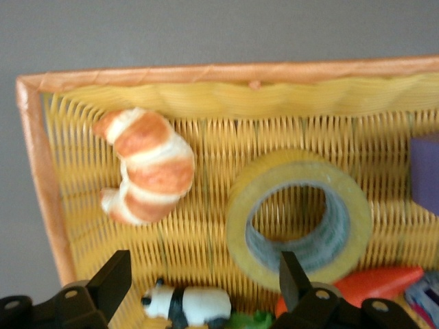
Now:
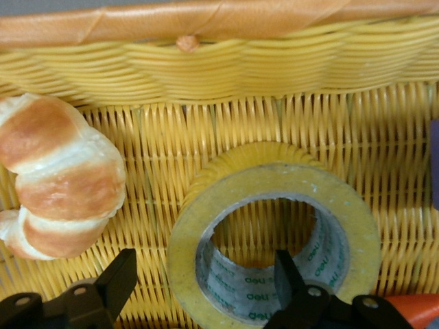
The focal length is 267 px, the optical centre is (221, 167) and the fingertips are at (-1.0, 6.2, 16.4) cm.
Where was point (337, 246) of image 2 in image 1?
[341, 220]
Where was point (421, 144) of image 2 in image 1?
[404, 155]
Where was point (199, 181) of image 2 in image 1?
[244, 174]
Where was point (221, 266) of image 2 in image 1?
[256, 237]
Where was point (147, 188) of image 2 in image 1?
[204, 178]
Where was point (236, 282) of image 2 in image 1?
[267, 248]
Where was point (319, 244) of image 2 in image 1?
[328, 222]
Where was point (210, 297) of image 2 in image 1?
[252, 253]
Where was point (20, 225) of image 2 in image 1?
[121, 198]
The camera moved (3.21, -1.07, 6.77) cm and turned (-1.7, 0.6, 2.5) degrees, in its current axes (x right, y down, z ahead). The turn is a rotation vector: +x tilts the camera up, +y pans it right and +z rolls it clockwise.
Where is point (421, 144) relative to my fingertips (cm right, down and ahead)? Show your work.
Match in image 1: (404, 155)
Lens distortion: small
Corrected for the turn = (404, 155) rotated by (1.7, -0.6, -2.5) degrees = (399, 139)
Shift in x = 399 - 421 = -22 px
Pixels from centre = 399 - 221 = 178 px
Depth = (focal length × move right - pixels from centre × move ahead) / shift = (267 × 3.21 - 178 × 6.77) / (-22) = (857.07 - 1205.06) / (-22) = -347.99 / (-22) = 15.8 cm
Right of the camera = (x - centre x) × depth / focal length = (421 - 221) × 15.8 / 267 = 11.8 cm
Down from the camera = (y - centre y) × depth / focal length = (144 - 167) × 15.8 / 267 = -1.4 cm
From the fingertips = (right, down, depth) - fingertips = (11.8, -1.4, 15.8) - (-1.0, 6.2, 16.4) = (12.8, -7.6, -0.6) cm
Would closing now pinch that exact spot? no
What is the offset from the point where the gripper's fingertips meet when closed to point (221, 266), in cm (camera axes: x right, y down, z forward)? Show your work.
Match in image 1: (256, 237)
Lens distortion: small
Corrected for the turn = (256, 237) rotated by (1.7, -0.6, -2.5) degrees = (256, 227)
Shift in y = 227 - 266 = -39 px
Pixels from centre = 227 - 167 = 60 px
Depth = (focal length × move down - pixels from centre × move ahead) / shift = (267 × (-1.07) - 60 × 6.77) / (-39) = (-285.69 - 406.2) / (-39) = -691.89 / (-39) = 17.7 cm
Right of the camera = (x - centre x) × depth / focal length = (221 - 221) × 17.7 / 267 = 0.0 cm
Down from the camera = (y - centre y) × depth / focal length = (266 - 167) × 17.7 / 267 = 6.6 cm
From the fingertips = (right, down, depth) - fingertips = (0.0, 6.6, 17.7) - (-1.0, 6.2, 16.4) = (1.0, 0.4, 1.3) cm
Would closing now pinch that exact spot? maybe
